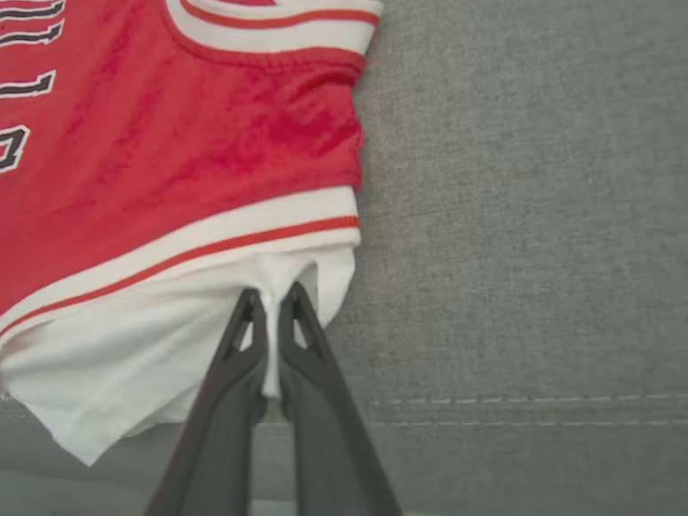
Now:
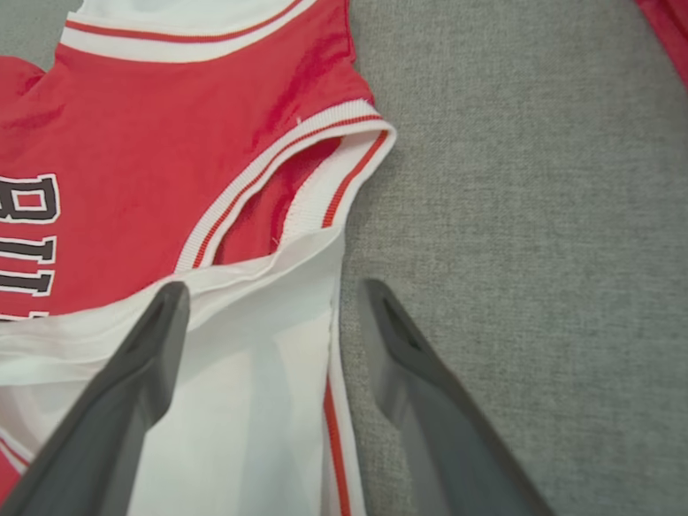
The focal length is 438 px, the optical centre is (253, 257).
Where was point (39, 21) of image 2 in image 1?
out of view
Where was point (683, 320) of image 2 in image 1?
out of view
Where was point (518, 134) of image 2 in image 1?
out of view
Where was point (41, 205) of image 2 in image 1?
out of view
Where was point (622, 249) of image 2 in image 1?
out of view
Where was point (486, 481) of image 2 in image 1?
on the gripper
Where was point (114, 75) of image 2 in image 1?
out of view
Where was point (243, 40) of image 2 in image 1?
out of view
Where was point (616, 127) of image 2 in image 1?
out of view
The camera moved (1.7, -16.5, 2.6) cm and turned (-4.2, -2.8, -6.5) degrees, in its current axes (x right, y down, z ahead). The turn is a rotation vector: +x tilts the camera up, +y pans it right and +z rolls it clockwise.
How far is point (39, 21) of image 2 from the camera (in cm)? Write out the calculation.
In image 1: out of view, so can't triangulate
Depth by eye ~ 29.0 cm
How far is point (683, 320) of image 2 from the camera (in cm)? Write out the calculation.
In image 1: out of view, so can't triangulate
Depth by eye ~ 10.8 cm
